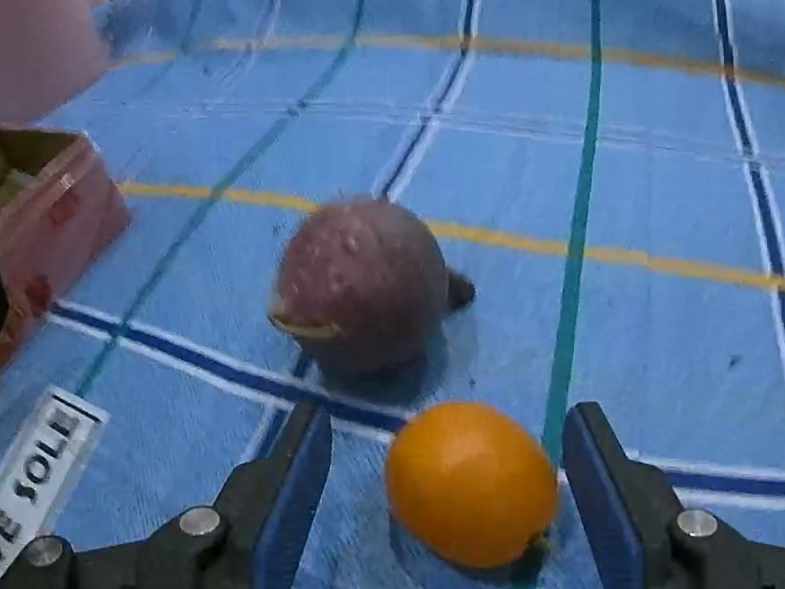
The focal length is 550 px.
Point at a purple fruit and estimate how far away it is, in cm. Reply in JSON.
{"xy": [364, 291], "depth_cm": 13.4}
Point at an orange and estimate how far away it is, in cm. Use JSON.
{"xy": [469, 482], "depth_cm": 10.3}
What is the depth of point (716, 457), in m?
0.128
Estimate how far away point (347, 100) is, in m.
0.285
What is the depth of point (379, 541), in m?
0.124
